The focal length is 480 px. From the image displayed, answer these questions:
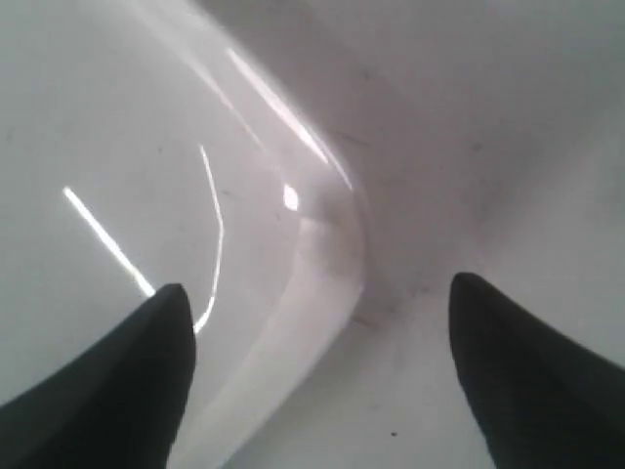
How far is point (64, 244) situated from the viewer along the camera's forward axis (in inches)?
6.83

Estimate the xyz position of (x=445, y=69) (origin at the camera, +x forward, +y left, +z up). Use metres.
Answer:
(0.155, -0.043, 0.047)

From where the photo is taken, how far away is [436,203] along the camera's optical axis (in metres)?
0.16

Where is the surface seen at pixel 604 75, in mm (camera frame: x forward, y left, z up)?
(147, -89, 42)

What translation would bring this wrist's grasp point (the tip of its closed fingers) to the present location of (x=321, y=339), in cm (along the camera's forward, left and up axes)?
(4.6, -0.4, -1.1)

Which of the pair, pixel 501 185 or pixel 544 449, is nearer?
pixel 544 449

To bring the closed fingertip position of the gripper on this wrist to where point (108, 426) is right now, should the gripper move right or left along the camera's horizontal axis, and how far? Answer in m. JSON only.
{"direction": "left", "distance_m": 0.029}

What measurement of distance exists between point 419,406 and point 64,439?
12.8 cm

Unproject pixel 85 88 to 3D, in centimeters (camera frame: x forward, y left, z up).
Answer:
(16.7, 7.8, 4.4)

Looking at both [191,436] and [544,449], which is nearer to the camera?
[544,449]

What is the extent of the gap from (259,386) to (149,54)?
0.393 feet

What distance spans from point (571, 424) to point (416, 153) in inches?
3.89

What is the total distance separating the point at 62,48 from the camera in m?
0.17

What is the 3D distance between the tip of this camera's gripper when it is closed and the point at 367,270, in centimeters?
4.8

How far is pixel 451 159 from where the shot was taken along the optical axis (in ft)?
0.51

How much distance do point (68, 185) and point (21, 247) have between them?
0.098ft

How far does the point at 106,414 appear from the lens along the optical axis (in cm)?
7.1

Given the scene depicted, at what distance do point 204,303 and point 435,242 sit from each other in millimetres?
82

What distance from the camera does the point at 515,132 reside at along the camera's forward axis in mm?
153

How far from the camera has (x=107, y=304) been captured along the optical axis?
0.570 ft

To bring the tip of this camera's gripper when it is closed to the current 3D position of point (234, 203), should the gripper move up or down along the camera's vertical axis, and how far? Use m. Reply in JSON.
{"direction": "up", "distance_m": 0.036}

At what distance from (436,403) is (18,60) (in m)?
0.17

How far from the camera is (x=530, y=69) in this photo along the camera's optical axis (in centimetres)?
15.0

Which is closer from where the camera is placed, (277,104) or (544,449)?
(544,449)

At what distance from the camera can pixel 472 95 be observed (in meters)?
0.15
